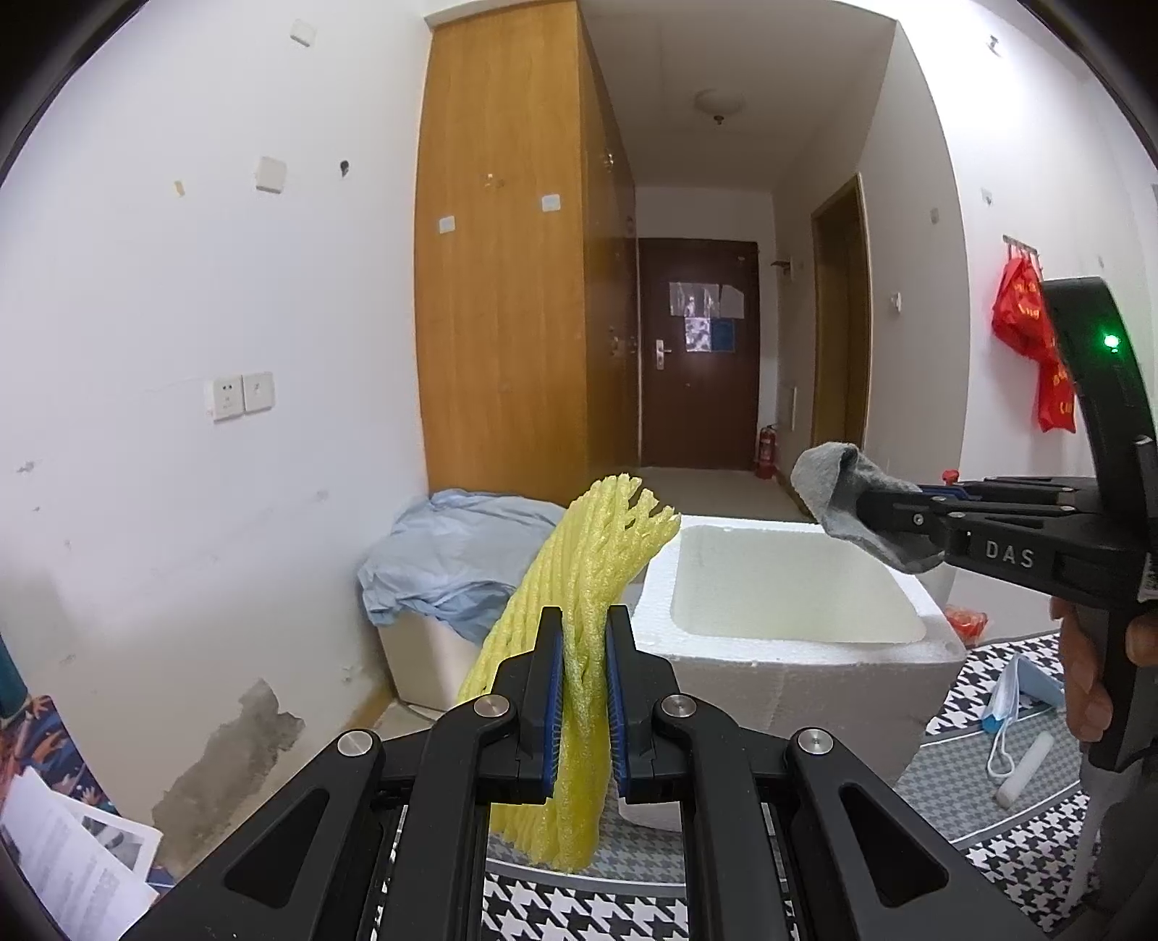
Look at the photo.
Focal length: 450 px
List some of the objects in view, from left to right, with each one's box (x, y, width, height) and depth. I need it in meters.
- white wall socket: [206, 375, 38, 46], 0.668 m
- white wall socket: [242, 371, 33, 42], 0.761 m
- light blue cloth: [358, 489, 206, 155], 1.172 m
- white styrofoam box: [379, 612, 102, 100], 1.164 m
- wooden wardrobe: [415, 0, 223, 505], 1.320 m
- white styrofoam box: [633, 516, 332, 267], 0.326 m
- brown door: [639, 239, 121, 230], 3.428 m
- red fire extinguisher: [756, 426, 20, 53], 3.523 m
- brown door: [812, 178, 59, 268], 2.170 m

